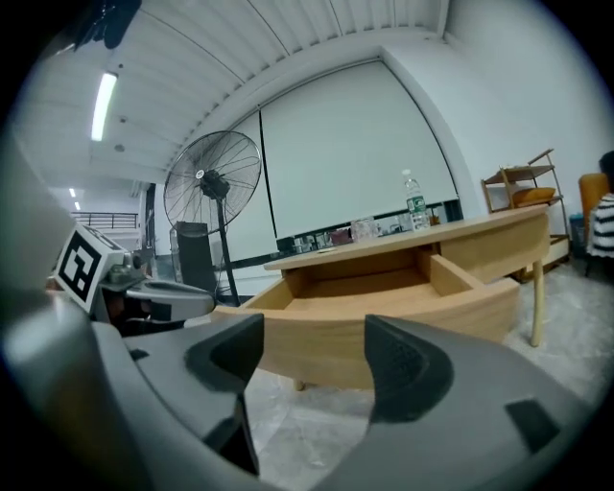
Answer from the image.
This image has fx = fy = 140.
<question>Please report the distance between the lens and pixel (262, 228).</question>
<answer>5.2ft</answer>
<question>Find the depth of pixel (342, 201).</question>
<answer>4.1ft</answer>
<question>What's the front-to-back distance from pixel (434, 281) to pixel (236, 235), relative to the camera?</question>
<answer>5.0ft</answer>
